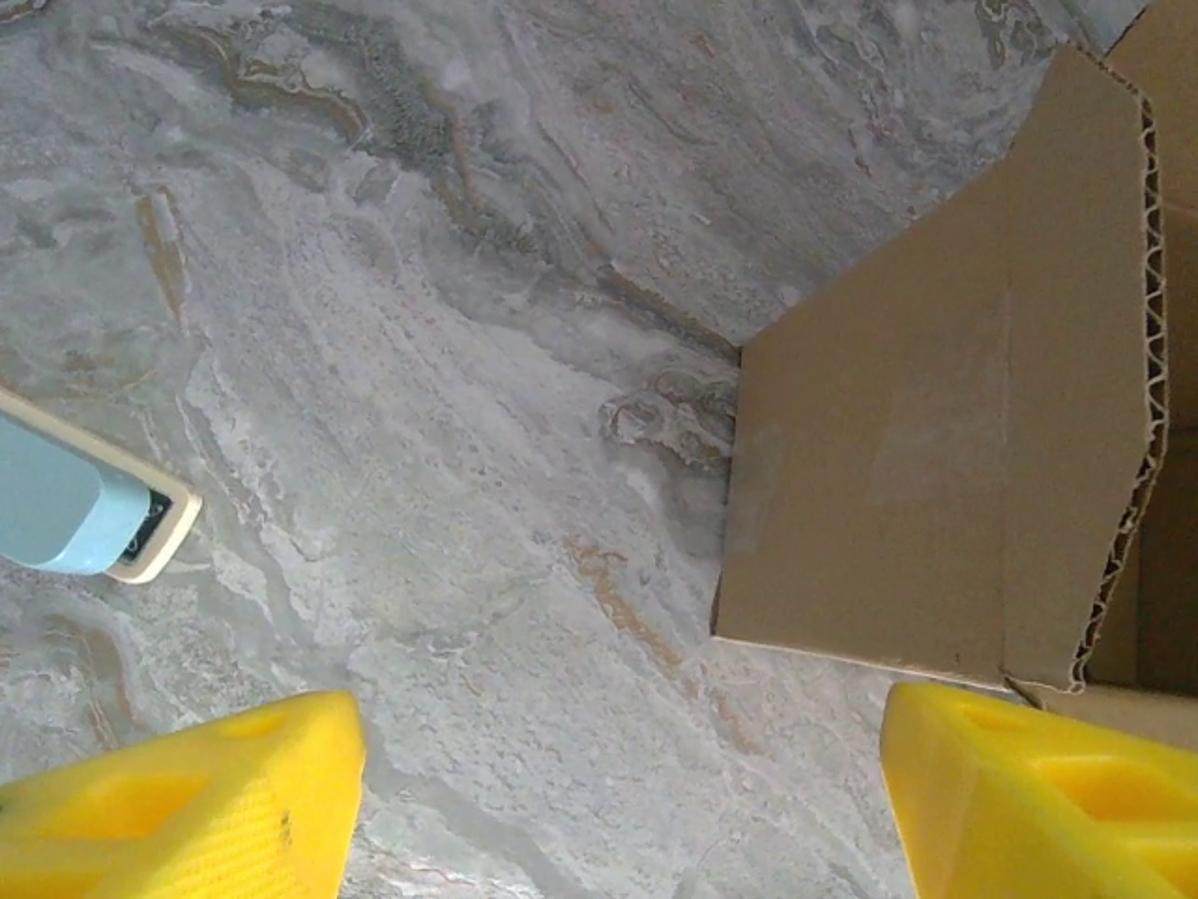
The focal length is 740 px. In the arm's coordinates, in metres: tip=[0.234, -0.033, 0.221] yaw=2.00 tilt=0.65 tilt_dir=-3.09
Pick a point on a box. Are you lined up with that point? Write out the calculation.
Box: pixel (963, 504)
Going straight down, the gripper lands at: (478, 614)
Gap right in the picture ≈ 0.095 m
Gap up in the picture ≈ 0.034 m
Picture right, in the arm's axes = (cos(yaw), sin(yaw)) = (cos(2.00), sin(2.00)) = (-0.416, 0.909)
Picture up, in the arm's axes = (-sin(yaw), cos(yaw)) = (-0.909, -0.416)
Move = gap right × picture right + gap up × picture up = 0.095 × (-0.416, 0.909) + 0.034 × (-0.909, -0.416) = (-0.070, 0.072) m
New position = tip + move = (0.234, -0.033) + (-0.070, 0.072) = (0.164, 0.039) m
Length of the move = √((-0.070)² + 0.072²) = 0.100 m
Lined up (within 0.02 m)? 0.100 ≥ 0.02, so no
